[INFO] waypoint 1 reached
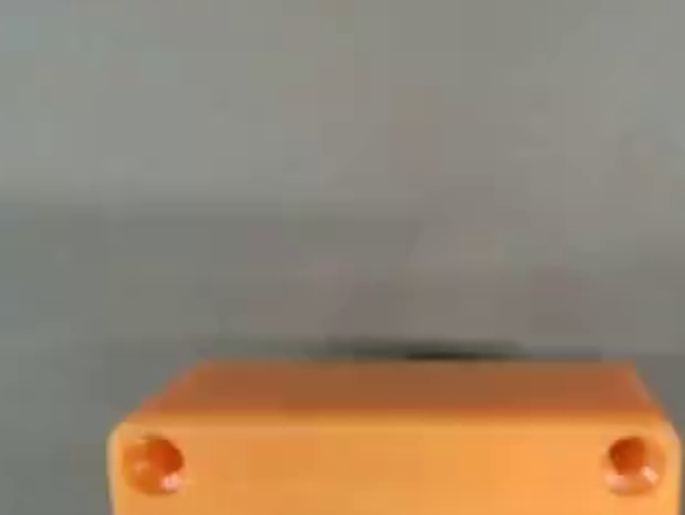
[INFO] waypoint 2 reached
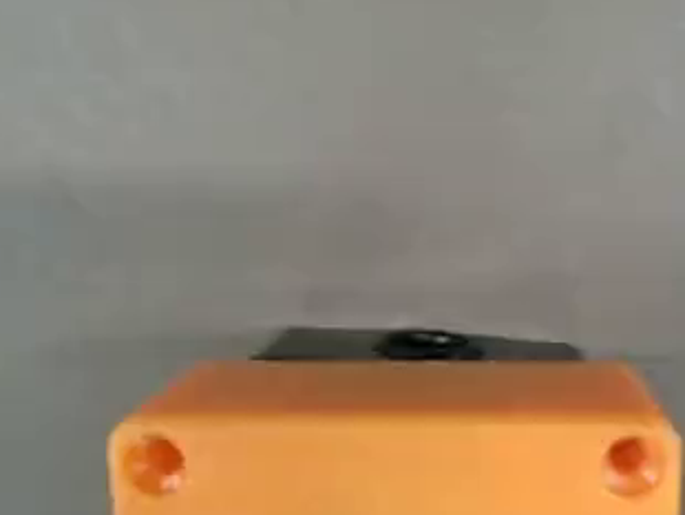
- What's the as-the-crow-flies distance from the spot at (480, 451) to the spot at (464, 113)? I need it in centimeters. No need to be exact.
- 9 cm
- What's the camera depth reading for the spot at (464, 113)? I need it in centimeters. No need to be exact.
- 18 cm
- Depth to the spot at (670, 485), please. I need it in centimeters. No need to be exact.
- 11 cm
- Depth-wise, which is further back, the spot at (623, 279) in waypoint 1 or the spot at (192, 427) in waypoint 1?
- the spot at (623, 279) in waypoint 1
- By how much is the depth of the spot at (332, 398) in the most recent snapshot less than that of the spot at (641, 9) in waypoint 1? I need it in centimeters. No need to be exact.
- 6 cm
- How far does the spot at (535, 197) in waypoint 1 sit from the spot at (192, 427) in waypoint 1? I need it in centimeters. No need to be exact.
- 10 cm
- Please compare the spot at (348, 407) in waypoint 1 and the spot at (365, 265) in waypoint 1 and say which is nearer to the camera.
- the spot at (348, 407) in waypoint 1
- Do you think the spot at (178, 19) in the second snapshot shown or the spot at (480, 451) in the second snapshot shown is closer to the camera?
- the spot at (480, 451) in the second snapshot shown
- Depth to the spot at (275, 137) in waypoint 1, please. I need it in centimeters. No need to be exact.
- 19 cm
